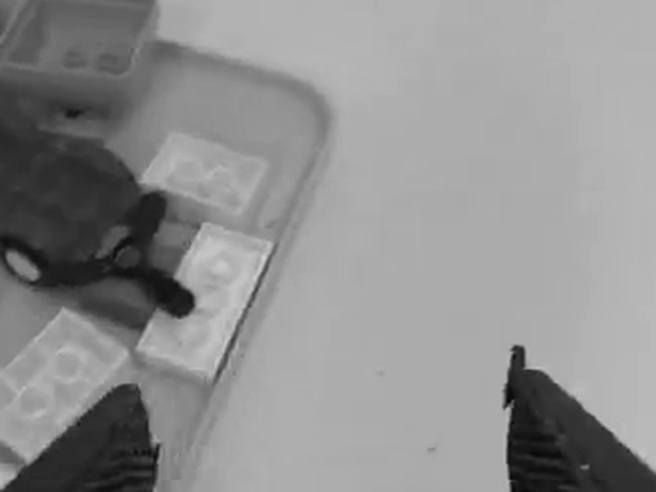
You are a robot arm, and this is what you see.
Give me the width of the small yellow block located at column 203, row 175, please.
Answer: 1.9 inches
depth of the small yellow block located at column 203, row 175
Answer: 13.5 inches
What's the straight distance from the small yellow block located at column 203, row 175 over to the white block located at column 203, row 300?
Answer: 2.2 inches
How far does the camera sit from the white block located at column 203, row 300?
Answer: 12.3 inches
